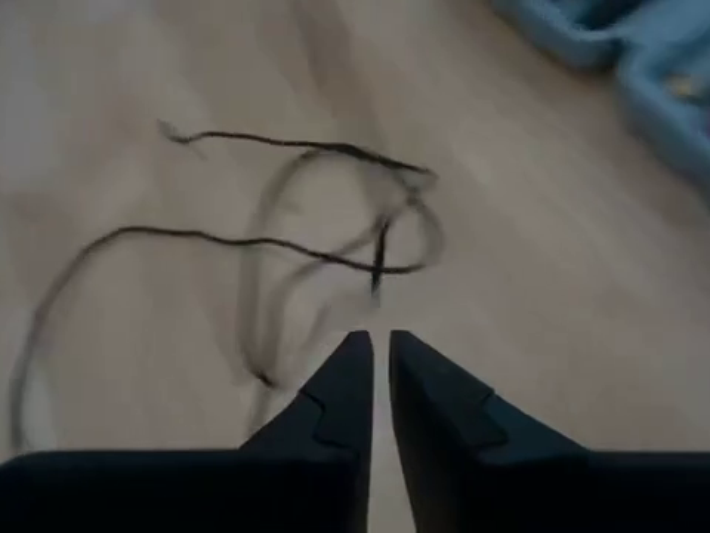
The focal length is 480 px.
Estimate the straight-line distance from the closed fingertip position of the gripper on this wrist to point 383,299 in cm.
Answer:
8.6

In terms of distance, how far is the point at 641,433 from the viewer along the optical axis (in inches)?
6.27

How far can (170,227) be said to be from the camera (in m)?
0.234

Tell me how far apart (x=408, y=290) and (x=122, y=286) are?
139 millimetres

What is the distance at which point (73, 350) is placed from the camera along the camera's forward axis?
0.224m

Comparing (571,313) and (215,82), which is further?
(215,82)

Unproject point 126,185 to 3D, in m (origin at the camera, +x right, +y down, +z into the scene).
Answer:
(-0.122, -0.043, 0.250)

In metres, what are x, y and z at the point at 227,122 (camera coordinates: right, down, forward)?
(-0.067, -0.075, 0.248)

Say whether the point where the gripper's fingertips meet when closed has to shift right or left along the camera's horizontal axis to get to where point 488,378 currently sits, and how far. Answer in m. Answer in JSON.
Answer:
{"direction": "right", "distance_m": 0.042}

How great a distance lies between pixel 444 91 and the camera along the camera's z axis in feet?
0.728

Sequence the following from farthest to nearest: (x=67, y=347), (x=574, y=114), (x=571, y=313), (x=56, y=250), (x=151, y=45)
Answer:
(x=151, y=45) > (x=56, y=250) > (x=67, y=347) > (x=574, y=114) > (x=571, y=313)

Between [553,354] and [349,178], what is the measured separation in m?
0.112

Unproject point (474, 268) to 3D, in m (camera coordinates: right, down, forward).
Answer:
(0.047, 0.001, 0.191)

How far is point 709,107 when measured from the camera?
0.561 feet

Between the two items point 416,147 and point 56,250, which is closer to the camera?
point 416,147

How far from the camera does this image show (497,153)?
8.08 inches

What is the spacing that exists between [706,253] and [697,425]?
0.195 feet

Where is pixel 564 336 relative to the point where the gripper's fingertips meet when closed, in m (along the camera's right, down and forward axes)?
(0.069, 0.006, 0.065)

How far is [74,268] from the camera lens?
0.240m

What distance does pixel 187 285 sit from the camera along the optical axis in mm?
220

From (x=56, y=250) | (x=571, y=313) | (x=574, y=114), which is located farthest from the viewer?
(x=56, y=250)

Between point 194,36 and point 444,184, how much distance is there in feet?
0.590

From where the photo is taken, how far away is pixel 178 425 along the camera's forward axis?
0.198 meters

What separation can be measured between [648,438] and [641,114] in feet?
0.370

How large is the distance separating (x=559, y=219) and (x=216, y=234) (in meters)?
0.149

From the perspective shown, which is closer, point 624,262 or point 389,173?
point 624,262

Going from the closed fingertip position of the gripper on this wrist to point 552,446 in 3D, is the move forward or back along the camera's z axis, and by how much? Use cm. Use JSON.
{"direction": "back", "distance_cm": 5.0}
